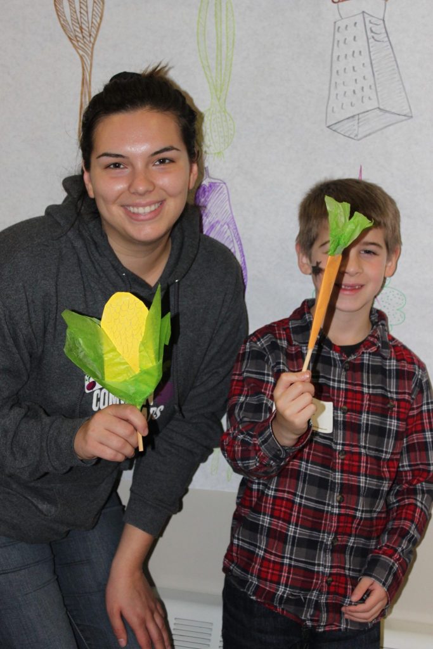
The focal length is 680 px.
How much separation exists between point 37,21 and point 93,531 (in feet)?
3.94

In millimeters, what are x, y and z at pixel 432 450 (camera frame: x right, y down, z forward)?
(433, 252, 1361)

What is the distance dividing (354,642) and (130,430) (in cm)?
66

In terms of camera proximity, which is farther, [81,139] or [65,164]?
[65,164]

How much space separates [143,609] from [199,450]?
1.17ft

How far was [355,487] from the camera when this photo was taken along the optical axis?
134cm

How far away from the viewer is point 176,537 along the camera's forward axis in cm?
173

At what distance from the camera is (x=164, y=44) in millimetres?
1563

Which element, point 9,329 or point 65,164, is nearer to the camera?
point 9,329

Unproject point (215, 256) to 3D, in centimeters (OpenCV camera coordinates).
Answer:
(0, -15, 148)

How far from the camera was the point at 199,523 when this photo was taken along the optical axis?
1709mm

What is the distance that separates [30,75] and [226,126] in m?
0.51

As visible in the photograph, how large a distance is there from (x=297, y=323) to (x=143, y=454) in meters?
0.46

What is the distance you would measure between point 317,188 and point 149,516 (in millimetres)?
803

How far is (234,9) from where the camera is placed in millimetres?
1506

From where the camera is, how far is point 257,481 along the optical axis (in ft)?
4.58

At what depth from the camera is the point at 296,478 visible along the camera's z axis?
136 centimetres

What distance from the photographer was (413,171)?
146cm

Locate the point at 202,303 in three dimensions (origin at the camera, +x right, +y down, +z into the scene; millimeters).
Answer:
(-30, -45, 1443)

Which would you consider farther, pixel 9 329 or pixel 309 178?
pixel 309 178

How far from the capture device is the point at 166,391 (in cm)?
146
